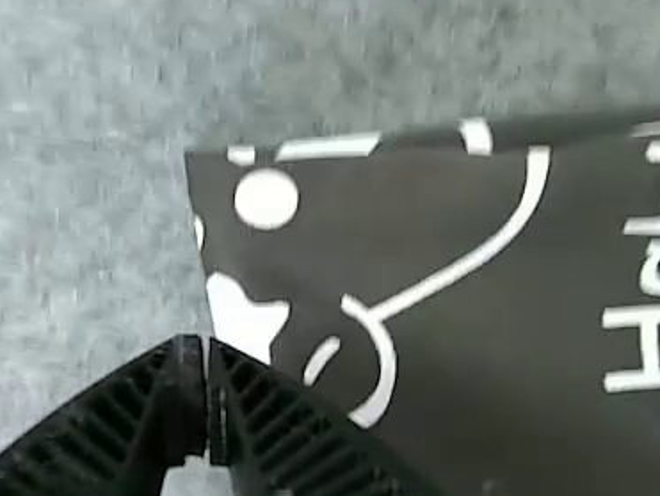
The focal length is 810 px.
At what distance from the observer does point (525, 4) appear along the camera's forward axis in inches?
6.32

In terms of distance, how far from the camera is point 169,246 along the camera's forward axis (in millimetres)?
157

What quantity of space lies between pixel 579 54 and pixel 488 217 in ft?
0.120

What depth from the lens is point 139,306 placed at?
158 millimetres

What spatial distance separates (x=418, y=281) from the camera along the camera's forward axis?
0.525 feet

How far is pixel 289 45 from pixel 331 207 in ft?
0.106

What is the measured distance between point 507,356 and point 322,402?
0.065 metres

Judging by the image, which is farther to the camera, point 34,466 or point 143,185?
point 143,185

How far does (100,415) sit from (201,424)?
16 mm

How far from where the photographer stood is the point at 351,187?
0.154m

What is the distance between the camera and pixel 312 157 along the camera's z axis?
155 mm

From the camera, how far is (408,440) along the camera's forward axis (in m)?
0.165

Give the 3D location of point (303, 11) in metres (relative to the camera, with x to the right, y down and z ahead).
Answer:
(-0.005, -0.045, 0.154)

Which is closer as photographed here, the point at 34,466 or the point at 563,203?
the point at 34,466

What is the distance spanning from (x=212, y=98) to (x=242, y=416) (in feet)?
0.230

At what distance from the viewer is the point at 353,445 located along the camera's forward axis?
102mm

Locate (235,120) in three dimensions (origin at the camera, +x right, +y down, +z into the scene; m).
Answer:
(-0.018, -0.025, 0.155)

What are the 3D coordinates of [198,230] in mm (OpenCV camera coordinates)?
(-26, -3, 156)

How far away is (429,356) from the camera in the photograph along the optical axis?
0.163 metres

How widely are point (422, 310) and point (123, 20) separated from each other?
8.0 centimetres
